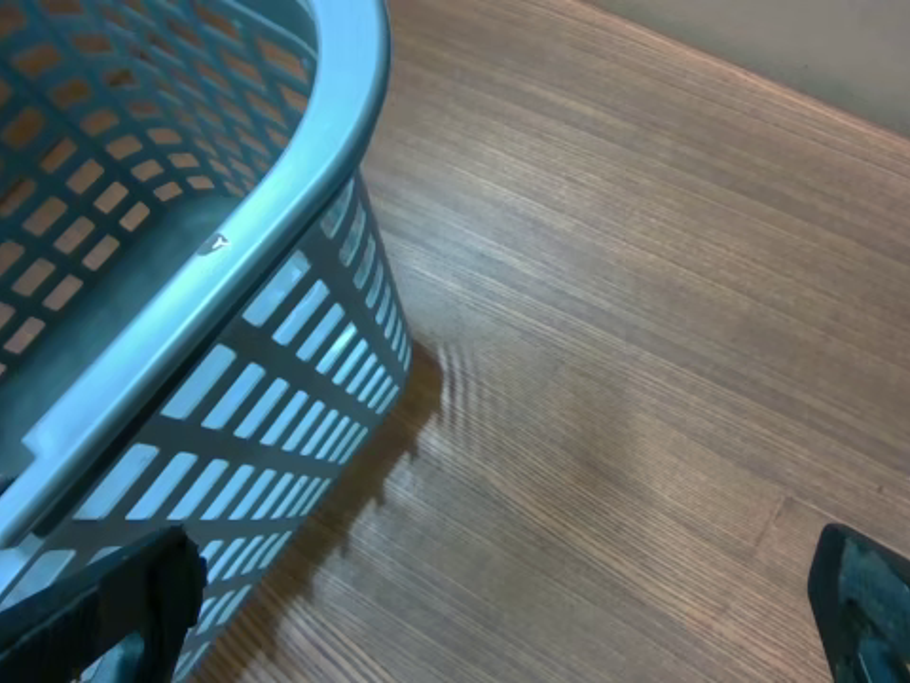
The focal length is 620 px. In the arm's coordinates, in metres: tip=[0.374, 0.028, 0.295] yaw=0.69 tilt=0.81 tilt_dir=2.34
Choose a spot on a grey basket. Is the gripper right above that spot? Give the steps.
Grey basket: pixel (156, 351)
Going straight down, the gripper lands at: (541, 565)
Error right in the image ≈ -0.082 m
Error up in the image ≈ 0.045 m
Image right, in the arm's axes = (cos(yaw), sin(yaw)) = (cos(0.69), sin(0.69)) = (0.771, 0.637)
Image up, in the arm's axes = (-sin(yaw), cos(yaw)) = (-0.637, 0.771)
Move = error right × image right + error up × image up = -0.082 × (0.771, 0.637) + 0.045 × (-0.637, 0.771) = (-0.092, -0.018) m
New position = tip + move = (0.374, 0.028) + (-0.092, -0.018) = (0.282, 0.010) m
Distance to move = √((-0.092)² + (-0.018)²) = 0.094 m
Lined up (within 0.02 m)? 0.094 ≥ 0.02, so no
